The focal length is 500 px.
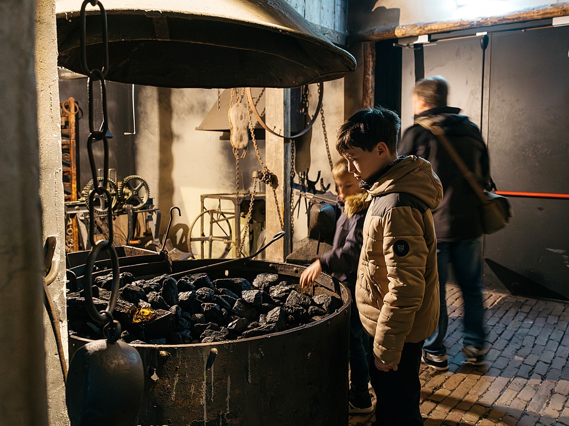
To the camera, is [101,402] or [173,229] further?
[173,229]

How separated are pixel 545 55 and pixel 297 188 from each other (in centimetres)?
320

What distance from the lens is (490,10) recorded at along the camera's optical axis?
5.10 meters

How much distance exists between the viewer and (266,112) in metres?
4.90

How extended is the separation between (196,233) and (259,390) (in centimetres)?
616

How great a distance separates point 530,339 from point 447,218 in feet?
5.21

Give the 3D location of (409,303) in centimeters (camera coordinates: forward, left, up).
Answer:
(194, -48, -35)

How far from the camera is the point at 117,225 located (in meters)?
7.08

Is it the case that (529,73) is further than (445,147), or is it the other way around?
(529,73)

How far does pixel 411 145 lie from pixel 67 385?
293 cm

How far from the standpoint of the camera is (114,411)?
110 centimetres

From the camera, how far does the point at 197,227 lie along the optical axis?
309 inches

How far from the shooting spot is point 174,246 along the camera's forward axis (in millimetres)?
8017

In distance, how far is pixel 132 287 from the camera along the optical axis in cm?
244

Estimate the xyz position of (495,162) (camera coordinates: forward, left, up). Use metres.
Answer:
(5.56, -2.35, 0.57)

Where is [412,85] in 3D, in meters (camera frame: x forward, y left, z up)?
(5.94, -1.52, 1.53)

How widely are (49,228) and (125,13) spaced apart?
0.73 metres

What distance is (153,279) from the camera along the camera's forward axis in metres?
2.69

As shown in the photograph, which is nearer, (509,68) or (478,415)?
(478,415)

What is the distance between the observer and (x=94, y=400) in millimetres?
1081

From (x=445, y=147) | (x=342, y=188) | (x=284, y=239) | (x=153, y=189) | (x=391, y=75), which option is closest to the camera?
(x=342, y=188)

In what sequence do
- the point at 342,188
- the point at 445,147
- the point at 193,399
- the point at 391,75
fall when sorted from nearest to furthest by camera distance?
the point at 193,399
the point at 342,188
the point at 445,147
the point at 391,75

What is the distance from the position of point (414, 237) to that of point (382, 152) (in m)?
0.42
